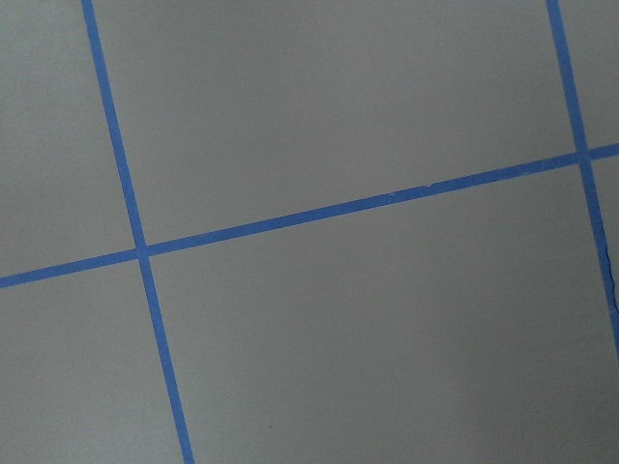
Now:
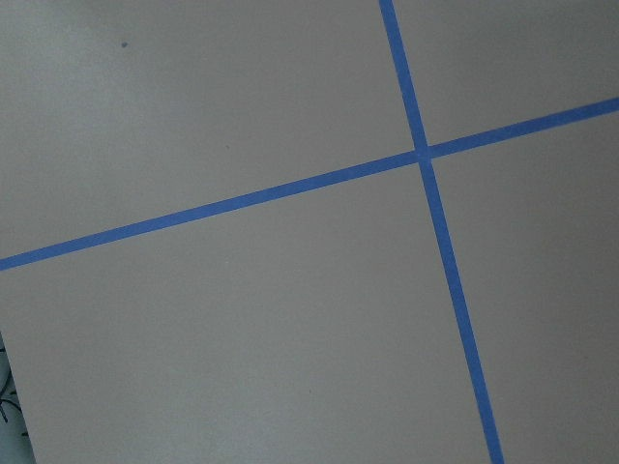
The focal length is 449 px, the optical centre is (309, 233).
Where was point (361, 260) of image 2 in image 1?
[93, 338]
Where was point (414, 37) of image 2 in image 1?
[138, 152]
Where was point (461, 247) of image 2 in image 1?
[175, 331]
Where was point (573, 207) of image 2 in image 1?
[264, 301]
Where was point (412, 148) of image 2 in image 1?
[132, 247]
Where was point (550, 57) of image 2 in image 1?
[247, 176]
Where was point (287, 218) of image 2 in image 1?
[33, 300]
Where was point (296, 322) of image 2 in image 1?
[40, 388]
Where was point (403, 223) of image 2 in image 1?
[128, 309]
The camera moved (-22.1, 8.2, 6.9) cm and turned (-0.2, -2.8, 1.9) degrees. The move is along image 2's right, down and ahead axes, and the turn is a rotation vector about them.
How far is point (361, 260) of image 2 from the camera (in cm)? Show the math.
Same point in image 1: (93, 338)
Lens distortion: small
Corrected for the turn = (93, 338) rotated by (0.2, 2.8, -1.9) degrees = (123, 341)
Parallax in x = 123 - 361 = -238 px
Pixels from centre = 123 - 309 = -186 px
Depth = (focal length · move right - pixels from centre · move ahead) / parallax = (449 · (-22.1) - (-186) · 6.9) / (-238) = (-9922.9 - (-1283.4)) / (-238) = -8639.5 / (-238) = 36.3 cm
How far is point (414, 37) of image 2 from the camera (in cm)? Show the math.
Same point in image 1: (138, 152)
Lens distortion: small
Corrected for the turn = (138, 152) rotated by (0.2, 2.8, -1.9) degrees = (160, 157)
Parallax in x = 160 - 414 = -254 px
Pixels from centre = 160 - 309 = -149 px
Depth = (focal length · move right - pixels from centre · move ahead) / parallax = (449 · (-22.1) - (-149) · 6.9) / (-254) = (-9922.9 - (-1028.1)) / (-254) = -8894.8 / (-254) = 35.0 cm
